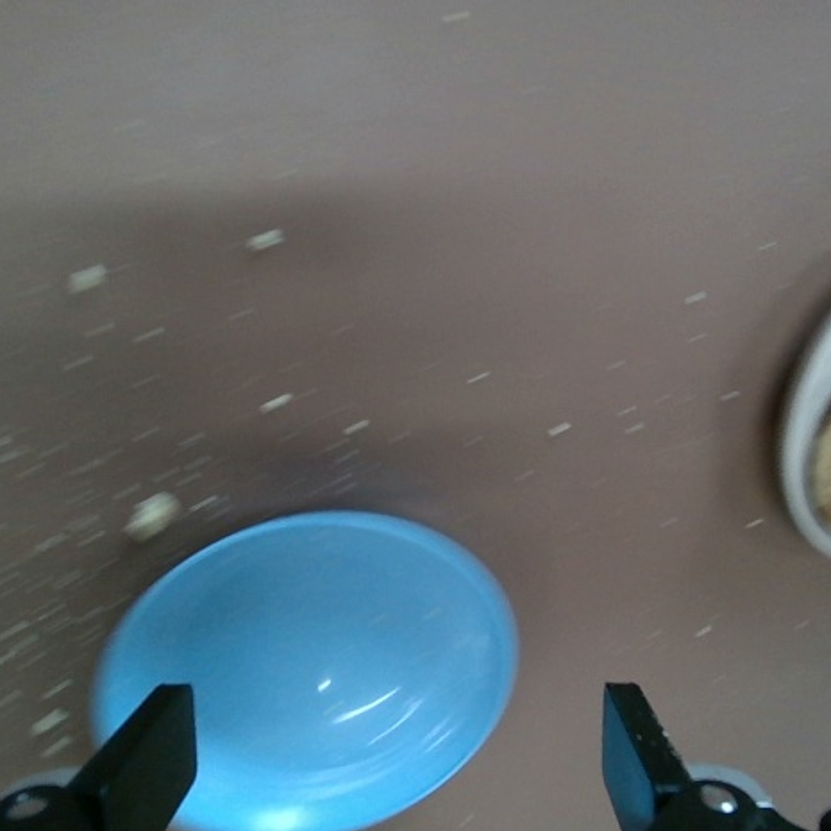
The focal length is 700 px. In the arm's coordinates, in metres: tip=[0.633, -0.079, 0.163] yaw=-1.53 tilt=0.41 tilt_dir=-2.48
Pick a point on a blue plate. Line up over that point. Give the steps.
Blue plate: pixel (342, 644)
Going straight down, the gripper lands at: (328, 427)
Error right in the picture: about -0.005 m (measured parallel to the ground, though from here the point appears right of the landing spot)
Error up in the picture: about -0.116 m
Picture right, in the arm's axes = (cos(yaw), sin(yaw)) = (cos(-1.53), sin(-1.53)) = (0.041, -0.999)
Picture up, in the arm's axes = (-sin(yaw), cos(yaw)) = (0.999, 0.041)
Move = error right * picture right + error up * picture up = -0.005 * (0.041, -0.999) + (-0.116) * (0.999, 0.041) = (-0.116, 0.000) m
New position = tip + move = (0.633, -0.079) + (-0.116, 0.000) = (0.517, -0.079) m
Distance to move = sqrt((-0.116)^2 + 0.000^2) = 0.116 m
Already lined up (within 0.02 m)? 0.116 >= 0.02, so no
